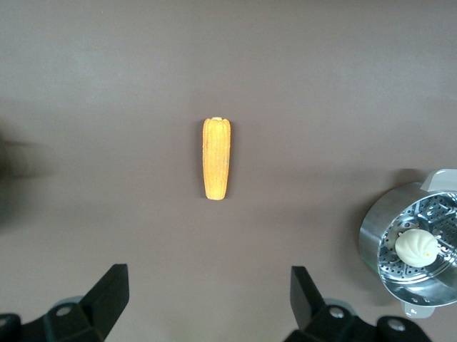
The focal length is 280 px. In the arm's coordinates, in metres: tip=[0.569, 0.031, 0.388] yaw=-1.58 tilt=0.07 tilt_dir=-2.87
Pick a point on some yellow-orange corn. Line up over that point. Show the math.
Yellow-orange corn: pixel (216, 159)
Spot straight below the gripper: (218, 169)
Gap right in the picture ≈ -0.003 m
Gap up in the picture ≈ 0.019 m
Picture right, in the arm's axes = (cos(yaw), sin(yaw)) = (cos(-1.58), sin(-1.58)) = (-0.009, -1.000)
Picture up, in the arm's axes = (-sin(yaw), cos(yaw)) = (1.000, -0.009)
Move = gap right × picture right + gap up × picture up = -0.003 × (-0.009, -1.000) + 0.019 × (1.000, -0.009) = (0.019, 0.003) m
Goal = tip + move = (0.569, 0.031) + (0.019, 0.003) = (0.588, 0.034) m
Length of the move = √(0.019² + 0.003²) = 0.019 m
Lined up before moving (within 0.02 m)? 0.019 < 0.02, so yes
